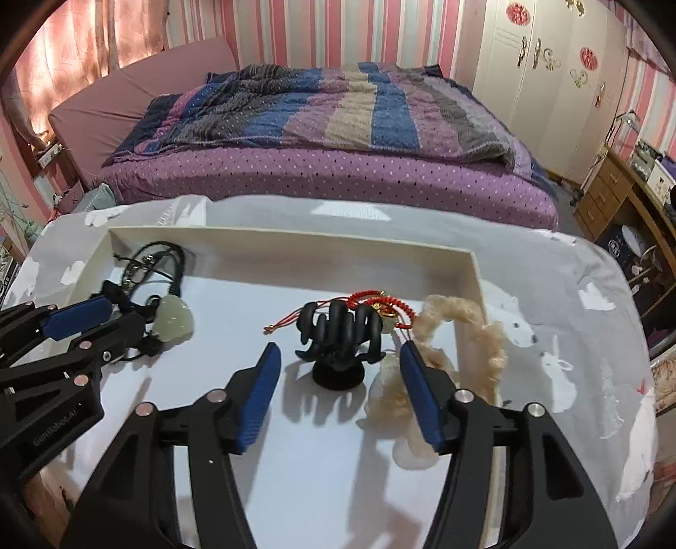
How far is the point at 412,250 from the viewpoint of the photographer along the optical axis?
0.554 ft

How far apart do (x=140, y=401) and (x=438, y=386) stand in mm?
188

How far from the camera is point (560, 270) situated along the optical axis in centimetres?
19.9

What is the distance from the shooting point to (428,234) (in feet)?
0.717

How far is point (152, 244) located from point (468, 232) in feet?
0.939

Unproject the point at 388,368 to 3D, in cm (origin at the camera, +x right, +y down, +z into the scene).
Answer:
(2.8, 5.1, 13.7)

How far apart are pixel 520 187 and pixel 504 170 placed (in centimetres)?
8.6

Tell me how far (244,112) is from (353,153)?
0.618m

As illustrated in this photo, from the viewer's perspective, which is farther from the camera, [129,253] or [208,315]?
[129,253]

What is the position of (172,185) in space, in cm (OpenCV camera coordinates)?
(-66.8, -37.2, 84.8)

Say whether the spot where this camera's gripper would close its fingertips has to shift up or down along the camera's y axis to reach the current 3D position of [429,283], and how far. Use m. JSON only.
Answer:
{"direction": "up", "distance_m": 0.032}

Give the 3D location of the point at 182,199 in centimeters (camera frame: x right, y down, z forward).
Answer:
(-17.5, -8.8, 24.5)

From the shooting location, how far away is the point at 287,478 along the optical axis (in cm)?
11.3

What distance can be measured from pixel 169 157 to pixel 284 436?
3.824 ft

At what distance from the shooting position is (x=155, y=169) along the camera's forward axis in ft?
2.741

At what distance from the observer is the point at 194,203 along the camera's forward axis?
235 millimetres

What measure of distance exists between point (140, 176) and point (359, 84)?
1.206 m

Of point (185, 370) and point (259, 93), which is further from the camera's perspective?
point (259, 93)

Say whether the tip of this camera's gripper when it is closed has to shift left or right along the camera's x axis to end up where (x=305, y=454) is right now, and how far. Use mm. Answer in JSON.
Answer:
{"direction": "left", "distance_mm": 20}

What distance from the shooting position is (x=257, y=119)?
0.890 metres

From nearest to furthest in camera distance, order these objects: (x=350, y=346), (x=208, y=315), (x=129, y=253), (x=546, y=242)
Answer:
(x=350, y=346) → (x=208, y=315) → (x=129, y=253) → (x=546, y=242)

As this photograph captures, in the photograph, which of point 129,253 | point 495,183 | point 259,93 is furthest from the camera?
point 259,93

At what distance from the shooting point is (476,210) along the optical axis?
77.2 cm

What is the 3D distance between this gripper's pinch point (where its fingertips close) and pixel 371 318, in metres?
0.022

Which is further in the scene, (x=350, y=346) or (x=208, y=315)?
(x=208, y=315)

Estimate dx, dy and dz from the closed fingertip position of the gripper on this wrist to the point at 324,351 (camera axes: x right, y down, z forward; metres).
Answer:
(-0.008, -0.001, -0.008)

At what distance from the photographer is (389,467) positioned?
11.8cm
